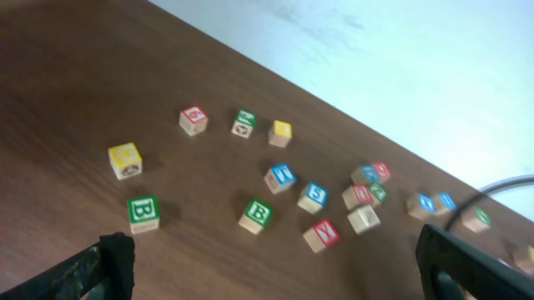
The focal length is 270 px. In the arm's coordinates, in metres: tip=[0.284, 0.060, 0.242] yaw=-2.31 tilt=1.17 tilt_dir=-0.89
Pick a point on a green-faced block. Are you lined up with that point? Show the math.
Green-faced block: pixel (259, 212)
Spot straight below the gripper: below the picture
Gap right in the picture ≈ 0.070 m
Gap up in the picture ≈ 0.131 m
Picture right, in the arm's axes = (cos(yaw), sin(yaw)) = (cos(-2.31), sin(-2.31)) = (-0.674, -0.739)
Picture up, in the arm's axes = (-sin(yaw), cos(yaw)) = (0.739, -0.674)
Move = gap right * picture right + gap up * picture up = 0.070 * (-0.674, -0.739) + 0.131 * (0.739, -0.674) = (0.050, -0.140) m
Goal = tip + move = (0.284, 0.060) + (0.050, -0.140) = (0.334, -0.080) m
Distance to move = sqrt(0.050^2 + (-0.140)^2) = 0.149 m
Lined up (within 0.02 m)? 0.149 >= 0.02, so no
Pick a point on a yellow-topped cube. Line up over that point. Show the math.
Yellow-topped cube: pixel (280, 132)
Spot straight below the gripper: below the picture
Gap right in the picture ≈ 0.104 m
Gap up in the picture ≈ 0.281 m
Picture right, in the arm's axes = (cos(yaw), sin(yaw)) = (cos(-2.31), sin(-2.31)) = (-0.674, -0.739)
Picture up, in the arm's axes = (-sin(yaw), cos(yaw)) = (0.739, -0.674)
Move = gap right * picture right + gap up * picture up = 0.104 * (-0.674, -0.739) + 0.281 * (0.739, -0.674) = (0.138, -0.266) m
Goal = tip + move = (0.284, 0.060) + (0.138, -0.266) = (0.422, -0.206) m
Distance to move = sqrt(0.138^2 + (-0.266)^2) = 0.300 m
Lined up before moving (within 0.02 m)? 0.300 >= 0.02, so no
